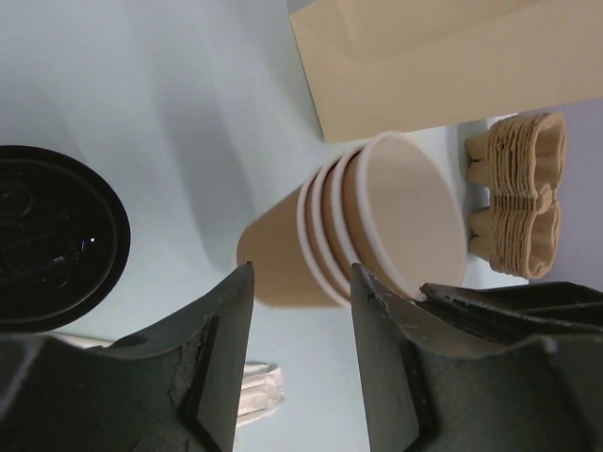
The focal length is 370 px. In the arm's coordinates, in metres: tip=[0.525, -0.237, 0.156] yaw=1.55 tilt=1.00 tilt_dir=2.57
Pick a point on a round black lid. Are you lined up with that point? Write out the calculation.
Round black lid: pixel (63, 218)
Going straight down, the gripper lands at: (174, 242)
Offset right in the image ≈ -0.068 m
Offset up in the image ≈ 0.020 m
Image right, in the arm's axes = (cos(yaw), sin(yaw)) = (cos(1.55), sin(1.55)) = (0.021, 1.000)
Image up, in the arm's axes = (-sin(yaw), cos(yaw)) = (-1.000, 0.021)
Move = offset right × image right + offset up × image up = -0.068 × (0.021, 1.000) + 0.020 × (-1.000, 0.021) = (-0.021, -0.068) m
Target = tip + move = (0.525, -0.237) + (-0.021, -0.068) = (0.504, -0.305) m
Distance to move = √((-0.021)² + (-0.068)²) = 0.071 m
Lined up (within 0.02 m)? 0.071 ≥ 0.02, so no
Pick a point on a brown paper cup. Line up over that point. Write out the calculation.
Brown paper cup: pixel (285, 282)
Going straight down, the gripper lands at: (174, 242)
Offset right in the image ≈ 0.032 m
Offset up in the image ≈ -0.018 m
Image right, in the arm's axes = (cos(yaw), sin(yaw)) = (cos(1.55), sin(1.55)) = (0.021, 1.000)
Image up, in the arm's axes = (-sin(yaw), cos(yaw)) = (-1.000, 0.021)
Move = offset right × image right + offset up × image up = 0.032 × (0.021, 1.000) + (-0.018) × (-1.000, 0.021) = (0.019, 0.032) m
Target = tip + move = (0.525, -0.237) + (0.019, 0.032) = (0.544, -0.205) m
Distance to move = √(0.019² + 0.032²) = 0.037 m
Lined up already (within 0.02 m)? 0.037 ≥ 0.02, so no
